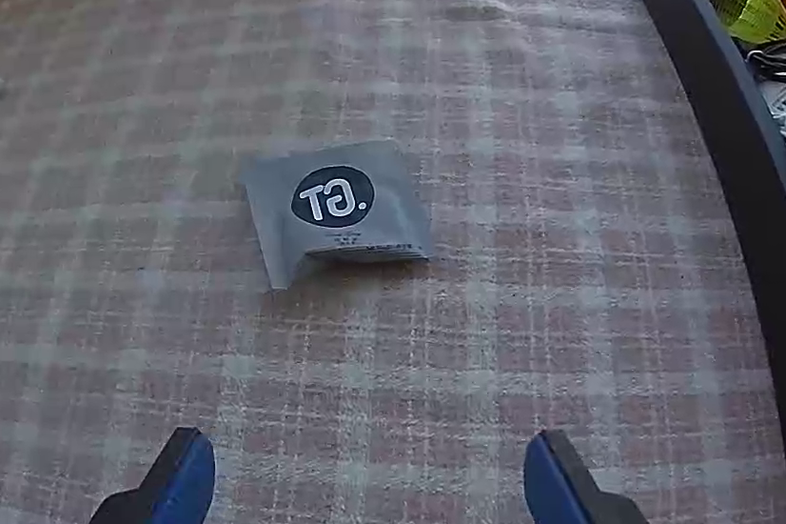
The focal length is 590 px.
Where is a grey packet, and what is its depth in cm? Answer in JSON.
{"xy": [346, 202], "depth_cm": 25.2}
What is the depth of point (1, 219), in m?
0.274
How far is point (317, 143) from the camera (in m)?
0.279
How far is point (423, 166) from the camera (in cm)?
26.9
